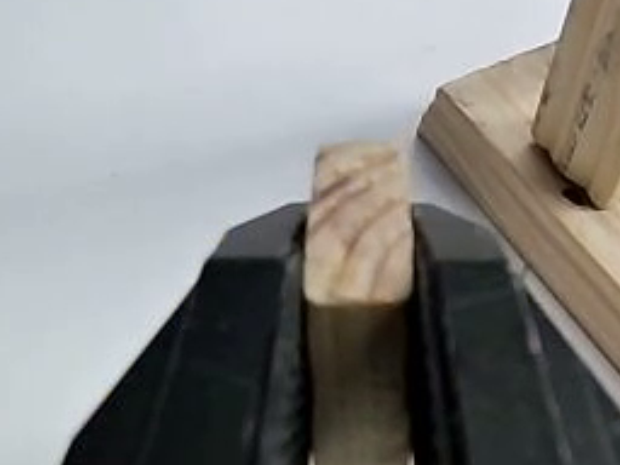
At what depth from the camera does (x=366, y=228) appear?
0.278 feet

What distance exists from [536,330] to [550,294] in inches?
7.46

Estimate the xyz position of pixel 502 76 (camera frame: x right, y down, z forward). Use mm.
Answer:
(72, -58, 265)

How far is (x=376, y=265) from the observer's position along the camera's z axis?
80 mm

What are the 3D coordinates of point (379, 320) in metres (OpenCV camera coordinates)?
(0.007, 0.009, 0.077)

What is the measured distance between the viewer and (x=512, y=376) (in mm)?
63

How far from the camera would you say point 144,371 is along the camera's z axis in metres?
0.068

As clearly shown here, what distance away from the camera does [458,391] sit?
0.206 ft

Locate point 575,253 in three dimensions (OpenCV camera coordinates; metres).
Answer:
(0.085, 0.006, 0.232)

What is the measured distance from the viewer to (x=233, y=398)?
64 mm

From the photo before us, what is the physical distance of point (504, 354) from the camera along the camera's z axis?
2.56 inches

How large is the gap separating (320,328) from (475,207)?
0.631 ft

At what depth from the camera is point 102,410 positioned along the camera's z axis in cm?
6.6

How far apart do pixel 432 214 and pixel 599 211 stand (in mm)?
172

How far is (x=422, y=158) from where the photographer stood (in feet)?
0.890
